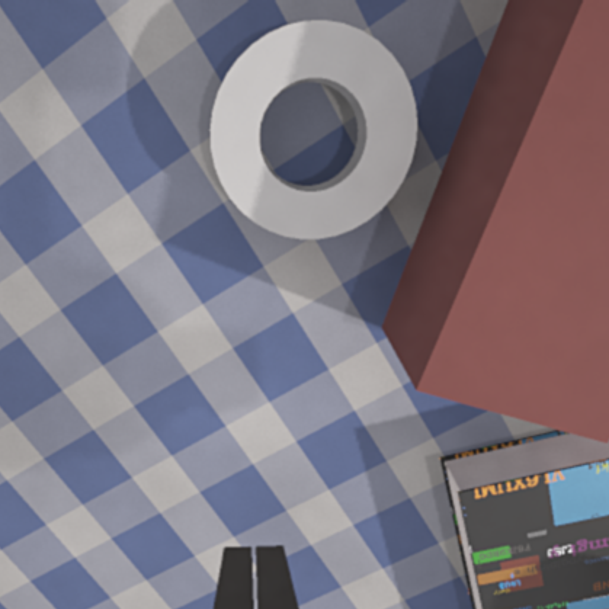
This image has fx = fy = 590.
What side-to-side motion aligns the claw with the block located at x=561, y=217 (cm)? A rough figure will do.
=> Roughly 8 cm to the right for the block located at x=561, y=217.
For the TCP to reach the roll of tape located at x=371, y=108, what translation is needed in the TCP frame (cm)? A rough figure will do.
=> The roll of tape located at x=371, y=108 is 3 cm to the right, 10 cm up and 8 cm forward.
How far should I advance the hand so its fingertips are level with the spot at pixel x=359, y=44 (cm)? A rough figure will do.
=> About 8 cm.
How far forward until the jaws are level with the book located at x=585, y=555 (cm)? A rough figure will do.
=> Looks like 7 cm.
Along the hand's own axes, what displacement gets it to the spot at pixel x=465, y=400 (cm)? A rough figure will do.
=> 6 cm to the right, 2 cm up and 5 cm forward in the gripper frame.
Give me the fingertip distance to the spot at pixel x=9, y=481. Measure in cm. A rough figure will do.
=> Roughly 16 cm.
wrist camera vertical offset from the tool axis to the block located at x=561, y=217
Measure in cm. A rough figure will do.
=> Offset is 7 cm up.
